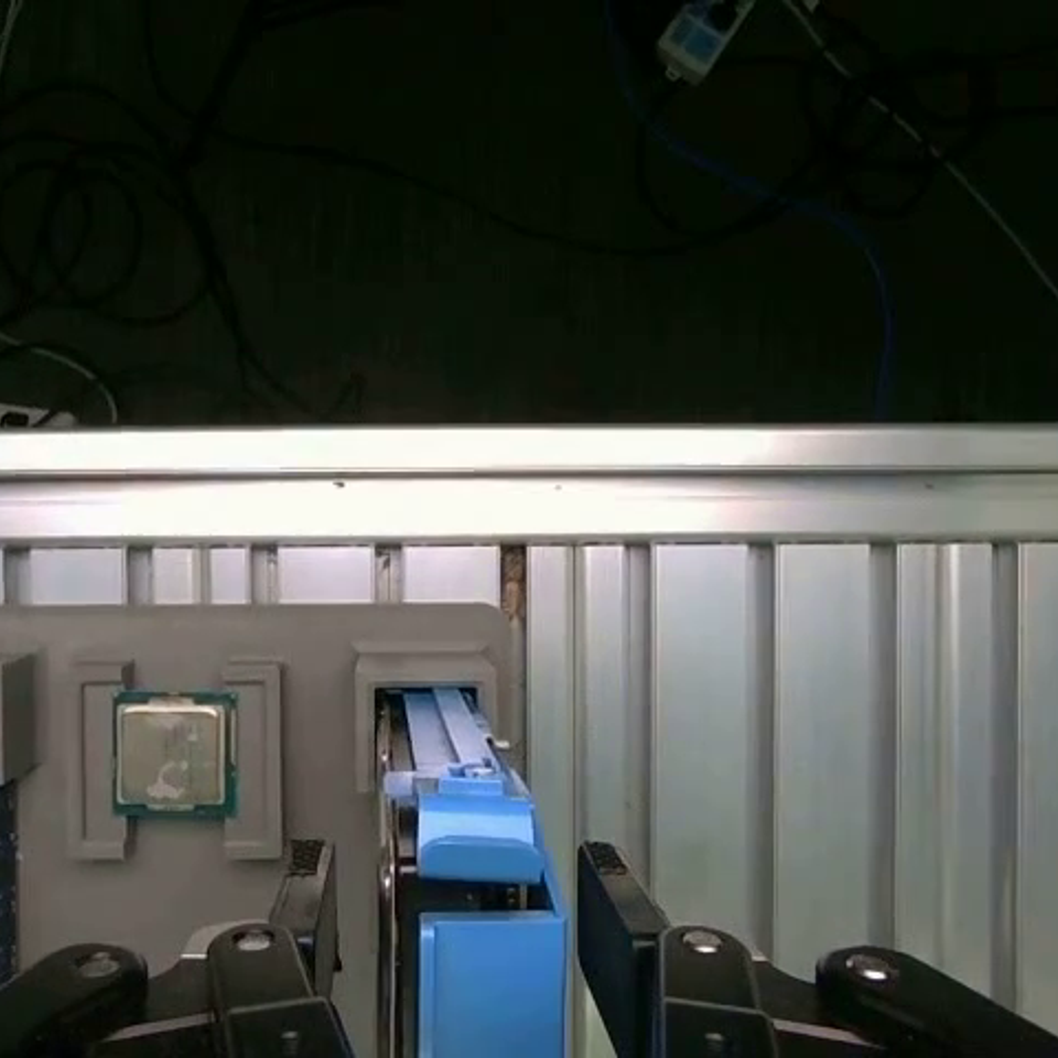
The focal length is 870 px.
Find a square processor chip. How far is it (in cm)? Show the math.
Location: (175, 754)
Endpoints: (175, 693), (175, 816)
Apparent span = 816 - 693 = 123 px
Actual span ~ 3.7 cm
Depth = focal length * actual span / apparent span = 870 * 3.7 / 123 = 26.2 cm
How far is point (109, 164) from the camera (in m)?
1.101
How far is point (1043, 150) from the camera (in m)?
1.091
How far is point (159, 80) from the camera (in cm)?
109.5
